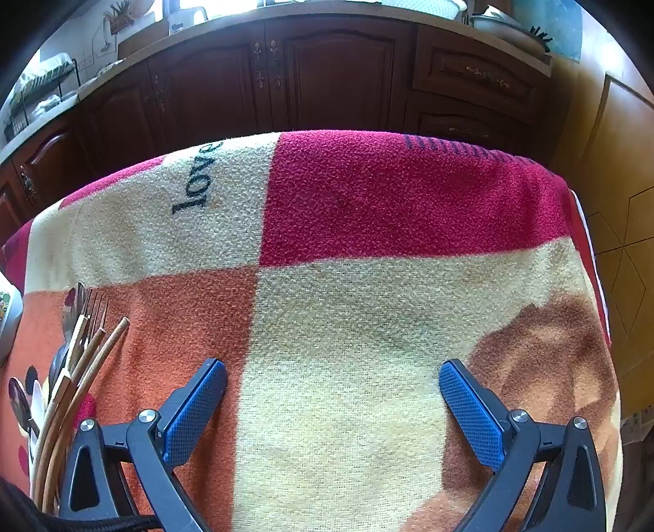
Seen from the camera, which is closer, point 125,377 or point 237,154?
point 125,377

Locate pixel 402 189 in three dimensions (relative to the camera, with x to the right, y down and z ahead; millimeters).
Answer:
(41, -57, 129)

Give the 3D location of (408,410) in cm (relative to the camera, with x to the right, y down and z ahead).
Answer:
(3.5, 5.2, 9.7)

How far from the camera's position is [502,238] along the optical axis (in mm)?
124

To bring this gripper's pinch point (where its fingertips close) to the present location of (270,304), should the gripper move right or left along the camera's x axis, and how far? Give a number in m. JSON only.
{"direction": "left", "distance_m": 0.029}

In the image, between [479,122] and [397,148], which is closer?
[397,148]

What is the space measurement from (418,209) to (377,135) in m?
0.06

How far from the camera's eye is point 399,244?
125mm

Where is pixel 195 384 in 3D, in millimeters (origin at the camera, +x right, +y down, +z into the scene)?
(-54, 37, 86)

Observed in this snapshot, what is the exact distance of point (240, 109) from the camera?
59.9 cm

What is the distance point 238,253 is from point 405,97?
2.440 feet

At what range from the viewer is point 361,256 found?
0.12m

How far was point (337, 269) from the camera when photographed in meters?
0.12

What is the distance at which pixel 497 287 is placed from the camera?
0.393 feet

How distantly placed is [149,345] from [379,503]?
5.35 inches

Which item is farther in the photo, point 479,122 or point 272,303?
point 479,122

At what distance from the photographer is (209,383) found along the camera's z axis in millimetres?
92

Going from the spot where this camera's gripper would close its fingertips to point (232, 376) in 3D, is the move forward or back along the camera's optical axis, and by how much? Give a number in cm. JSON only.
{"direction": "back", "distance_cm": 2.3}

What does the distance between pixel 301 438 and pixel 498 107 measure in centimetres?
92.6

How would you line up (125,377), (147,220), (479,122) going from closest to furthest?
(125,377) → (147,220) → (479,122)

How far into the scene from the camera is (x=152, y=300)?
0.12m

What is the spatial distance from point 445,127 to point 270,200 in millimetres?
775

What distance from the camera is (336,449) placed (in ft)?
0.29

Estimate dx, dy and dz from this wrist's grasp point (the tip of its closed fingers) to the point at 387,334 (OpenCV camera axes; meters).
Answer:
(0.026, -0.016, -0.015)

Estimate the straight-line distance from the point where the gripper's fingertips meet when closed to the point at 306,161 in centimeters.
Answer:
11.1

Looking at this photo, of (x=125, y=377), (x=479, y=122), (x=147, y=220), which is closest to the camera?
(x=125, y=377)

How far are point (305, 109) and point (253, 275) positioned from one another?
724 mm
